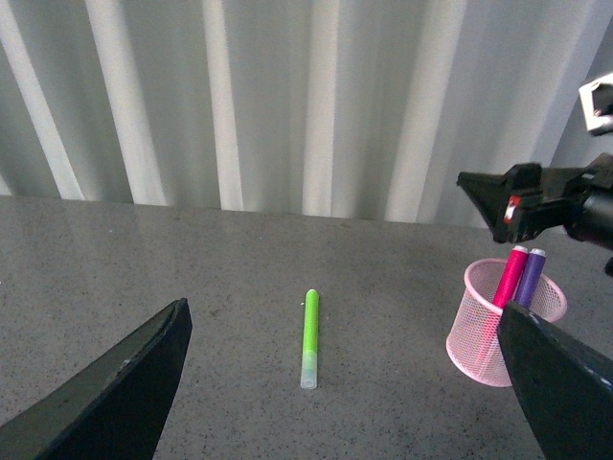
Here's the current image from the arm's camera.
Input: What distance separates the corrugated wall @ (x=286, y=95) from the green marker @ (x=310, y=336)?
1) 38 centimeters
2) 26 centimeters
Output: 1) 38 centimeters
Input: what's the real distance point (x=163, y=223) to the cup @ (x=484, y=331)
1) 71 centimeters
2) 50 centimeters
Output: 2) 50 centimeters
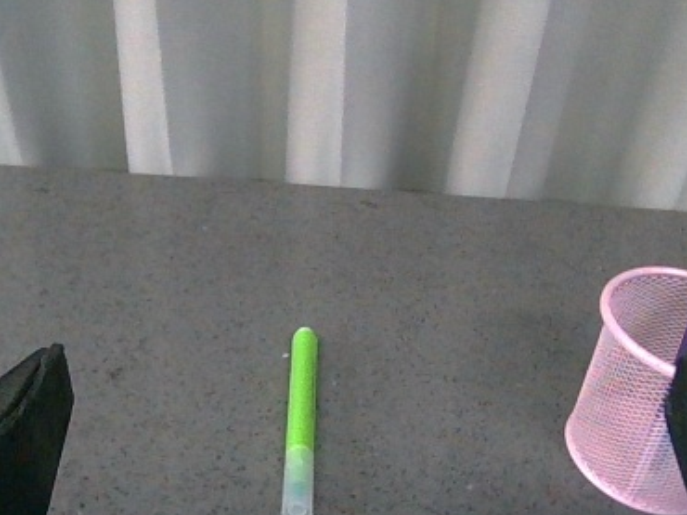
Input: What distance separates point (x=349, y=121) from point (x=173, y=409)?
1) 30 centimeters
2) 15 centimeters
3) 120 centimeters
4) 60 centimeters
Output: 1) 30 centimeters
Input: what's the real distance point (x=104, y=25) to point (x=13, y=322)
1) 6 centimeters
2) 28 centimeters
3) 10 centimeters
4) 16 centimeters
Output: 2) 28 centimeters
